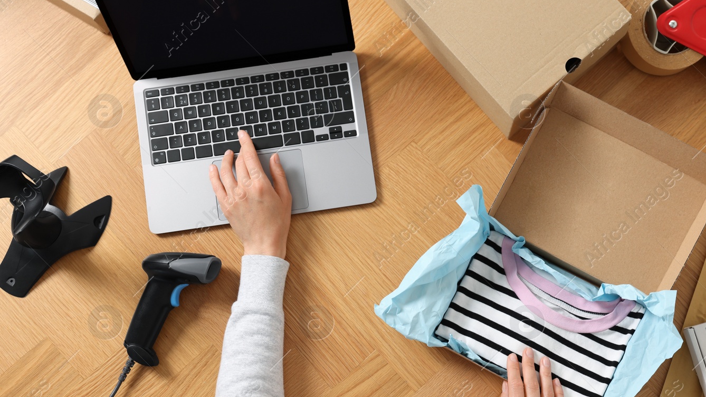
Input: To grasp the barcode scanner near 164,297, what opening width is needed?
1: 1.5 in
2: 0.8 in
3: 5.0 in
4: 2.7 in
Output: 4: 2.7 in
Input: Measure the width of the open cardboard box near 609,193 from the image.
1: 9.7 in
2: 2.5 in
3: 4.9 in
4: 1.3 in
Output: 1: 9.7 in
Input: How long is it, the barcode scanner near 164,297?
1: 2.8 in
2: 28.4 in
3: 6.1 in
4: 13.1 in
Output: 3: 6.1 in
Input: How long is the laptop keyboard near 250,112 in actual size?
1: 10.6 in
2: 19.6 in
Output: 1: 10.6 in
Input: From this vantage point, how far off is the laptop keyboard near 250,112?
1: 34.8 in
2: 129.6 in
3: 67.1 in
Output: 1: 34.8 in
